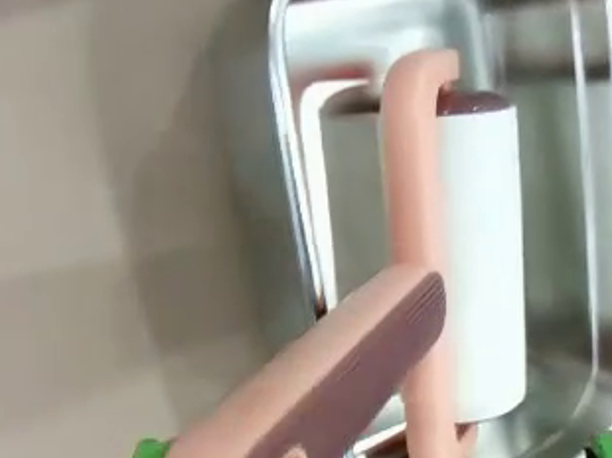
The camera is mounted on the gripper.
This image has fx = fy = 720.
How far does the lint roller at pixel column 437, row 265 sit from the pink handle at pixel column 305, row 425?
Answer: about 8.4 cm
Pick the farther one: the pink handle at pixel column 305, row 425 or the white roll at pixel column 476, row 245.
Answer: the white roll
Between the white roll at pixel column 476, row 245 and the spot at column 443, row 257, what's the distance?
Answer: about 1.5 cm
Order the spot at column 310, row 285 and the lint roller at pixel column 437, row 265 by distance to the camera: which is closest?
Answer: the spot at column 310, row 285
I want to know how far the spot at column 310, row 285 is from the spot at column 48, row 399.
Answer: about 9.0 cm
